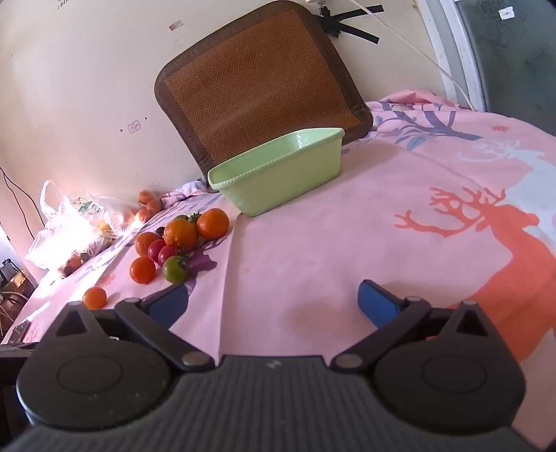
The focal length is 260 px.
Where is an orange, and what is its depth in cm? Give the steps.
Location: (213, 223)
Edge pixels: (198, 231), (227, 216)
Apparent size = √((227 - 198)² + (231 - 216)²) = 33 px
Real size ≈ 3.6 cm
Depth = focal length × real size / apparent size = 260 × 3.6 / 33 = 28.4 cm
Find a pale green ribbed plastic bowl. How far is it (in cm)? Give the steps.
Location: (263, 178)
Edge pixels: (225, 195), (341, 142)
Apparent size = √((341 - 225)² + (195 - 142)²) = 128 px
Real size ≈ 14.0 cm
Depth = focal length × real size / apparent size = 260 × 14.0 / 128 = 28.4 cm
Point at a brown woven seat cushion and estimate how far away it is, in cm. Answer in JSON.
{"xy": [269, 75], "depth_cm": 46.0}
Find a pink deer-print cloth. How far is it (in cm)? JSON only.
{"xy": [439, 208], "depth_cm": 17.2}
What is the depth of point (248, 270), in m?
0.21
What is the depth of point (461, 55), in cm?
34.9
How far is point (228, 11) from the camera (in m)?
0.40
